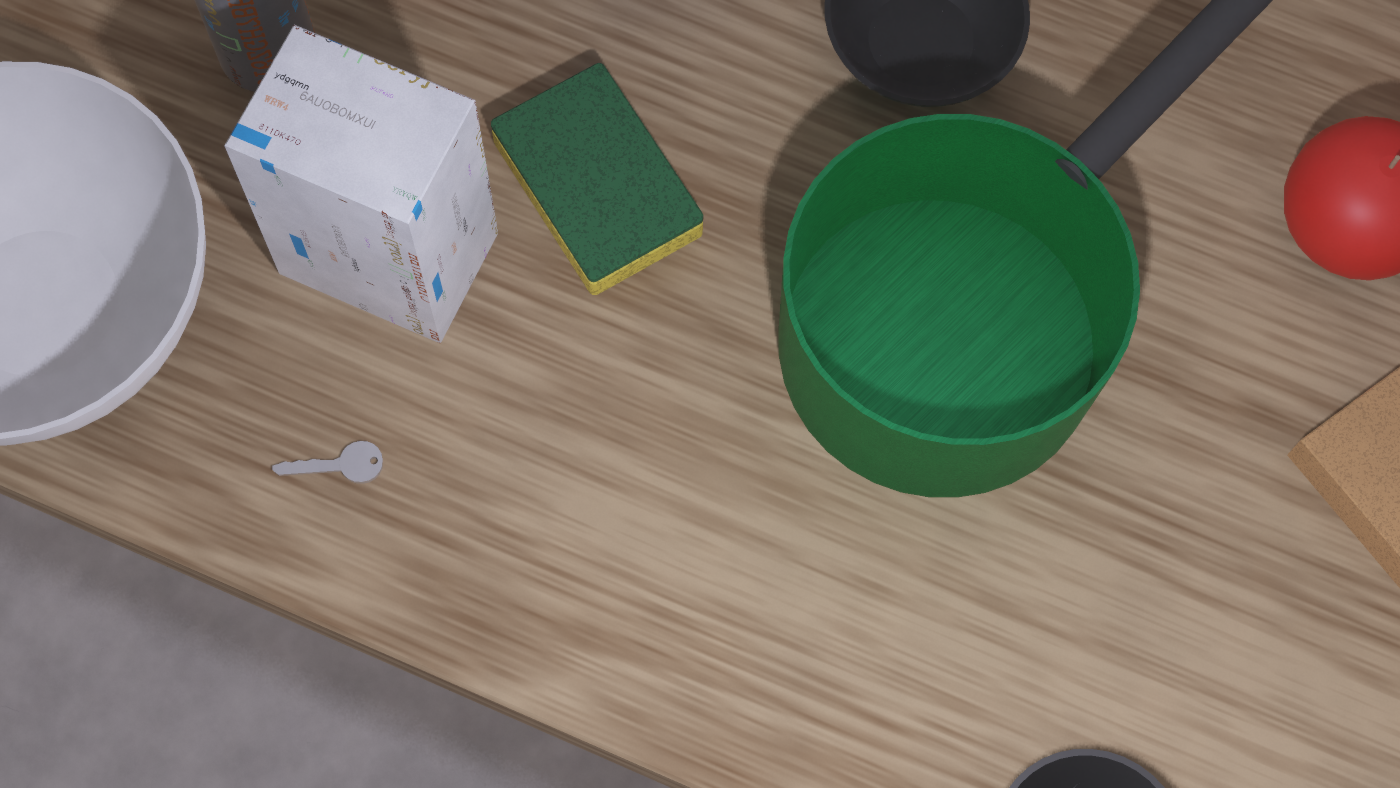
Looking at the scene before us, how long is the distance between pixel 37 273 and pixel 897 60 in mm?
465

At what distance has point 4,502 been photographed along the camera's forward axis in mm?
2064

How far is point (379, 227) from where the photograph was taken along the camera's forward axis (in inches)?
39.86

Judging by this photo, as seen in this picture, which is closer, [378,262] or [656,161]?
[378,262]

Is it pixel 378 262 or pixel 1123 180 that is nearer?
pixel 378 262

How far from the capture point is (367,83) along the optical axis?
1013 mm

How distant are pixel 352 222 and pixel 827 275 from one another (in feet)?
0.85

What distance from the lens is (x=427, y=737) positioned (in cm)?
199.9

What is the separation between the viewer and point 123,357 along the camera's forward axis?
112.1cm

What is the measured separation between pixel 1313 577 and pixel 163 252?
603mm

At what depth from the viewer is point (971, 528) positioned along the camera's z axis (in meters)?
1.11

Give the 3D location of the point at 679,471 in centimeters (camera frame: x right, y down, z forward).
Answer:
(-1.0, 3.9, 111.7)

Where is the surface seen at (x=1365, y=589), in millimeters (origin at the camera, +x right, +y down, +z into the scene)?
(332, 97, 1103)

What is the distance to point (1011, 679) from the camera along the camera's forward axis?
1085mm

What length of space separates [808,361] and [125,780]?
1.16 m

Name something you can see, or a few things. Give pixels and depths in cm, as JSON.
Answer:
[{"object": "key", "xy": [346, 464], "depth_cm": 111.2}, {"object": "sponge", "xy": [597, 178], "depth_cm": 114.2}]

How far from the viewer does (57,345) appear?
1.13 m
